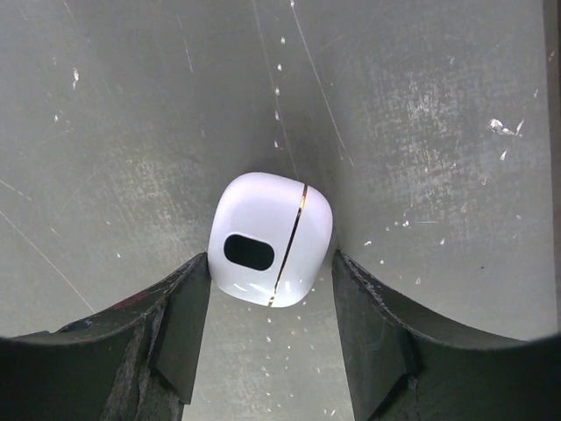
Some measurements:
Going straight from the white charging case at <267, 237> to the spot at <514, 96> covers 10 centimetres.
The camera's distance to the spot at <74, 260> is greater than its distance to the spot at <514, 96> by 4 centimetres.
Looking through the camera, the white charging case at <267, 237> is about 13 centimetres away.
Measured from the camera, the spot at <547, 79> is 12 centimetres away.
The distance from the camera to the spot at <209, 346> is 18 centimetres.
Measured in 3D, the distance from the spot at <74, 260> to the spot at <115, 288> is 2 centimetres.
